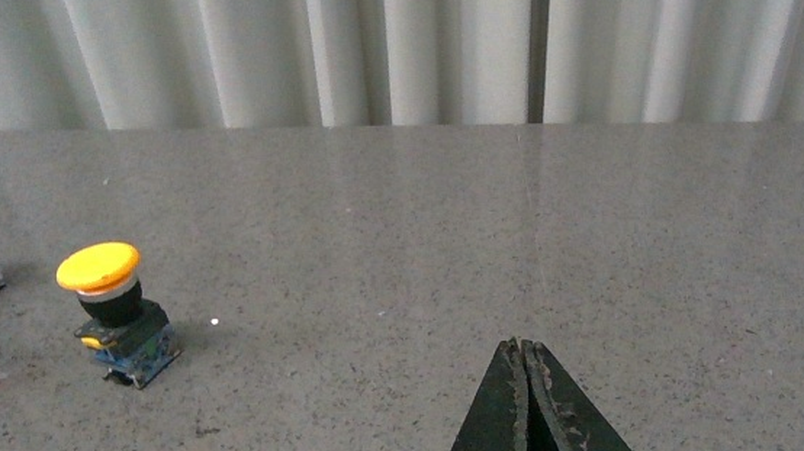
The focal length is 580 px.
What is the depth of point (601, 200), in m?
0.51
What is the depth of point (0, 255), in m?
0.44
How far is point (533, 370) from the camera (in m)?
0.09
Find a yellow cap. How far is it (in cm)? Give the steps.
Position in the image: (96, 269)
Opposite edges: (60, 267), (135, 267)
Apparent size = 135 - 60 = 75 px
Physical size: about 3.7 cm
Distance = focal length * physical size / apparent size = 580 * 3.7 / 75 = 28.6 cm
